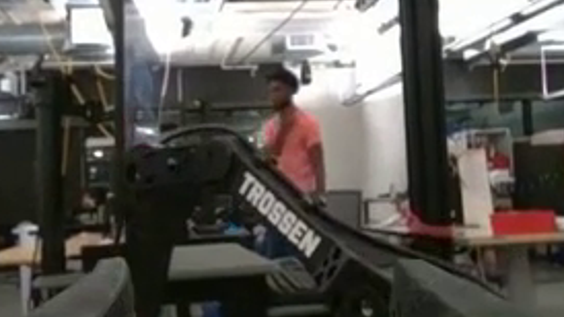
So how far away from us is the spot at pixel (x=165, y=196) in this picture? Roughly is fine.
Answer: ~62 centimetres
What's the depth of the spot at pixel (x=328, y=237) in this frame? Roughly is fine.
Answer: ~52 centimetres
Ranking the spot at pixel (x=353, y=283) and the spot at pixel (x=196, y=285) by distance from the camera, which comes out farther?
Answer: The spot at pixel (x=196, y=285)
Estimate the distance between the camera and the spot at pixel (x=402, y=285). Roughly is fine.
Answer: ~10 centimetres
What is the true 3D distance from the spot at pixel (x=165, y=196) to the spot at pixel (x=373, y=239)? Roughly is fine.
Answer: ~20 centimetres
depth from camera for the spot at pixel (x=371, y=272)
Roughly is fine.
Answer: ~49 centimetres
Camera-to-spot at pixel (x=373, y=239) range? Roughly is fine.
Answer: ~54 centimetres
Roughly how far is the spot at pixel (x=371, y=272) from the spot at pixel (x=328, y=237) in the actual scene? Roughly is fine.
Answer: ~5 centimetres
